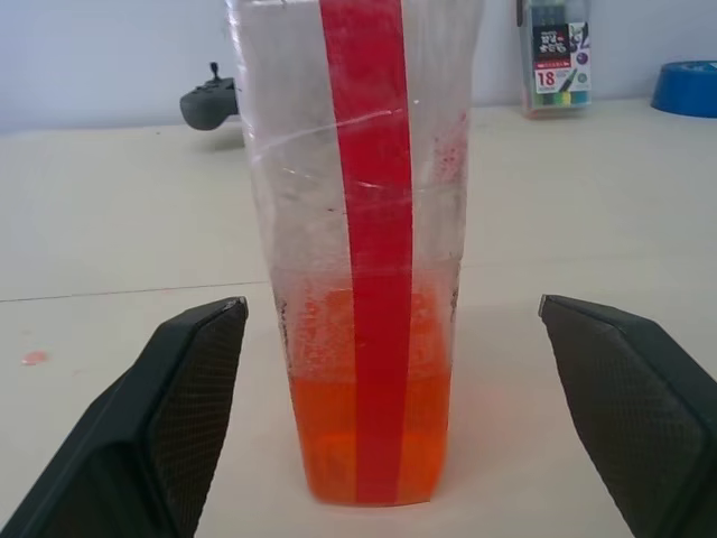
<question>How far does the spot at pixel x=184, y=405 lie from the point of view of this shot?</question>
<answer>6.8 cm</answer>
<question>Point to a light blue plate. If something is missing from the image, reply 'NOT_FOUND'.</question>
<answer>NOT_FOUND</answer>
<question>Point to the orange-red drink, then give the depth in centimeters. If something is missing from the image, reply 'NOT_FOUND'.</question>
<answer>x=326, y=438, 11.8 cm</answer>
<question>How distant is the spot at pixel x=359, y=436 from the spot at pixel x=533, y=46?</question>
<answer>50.2 cm</answer>
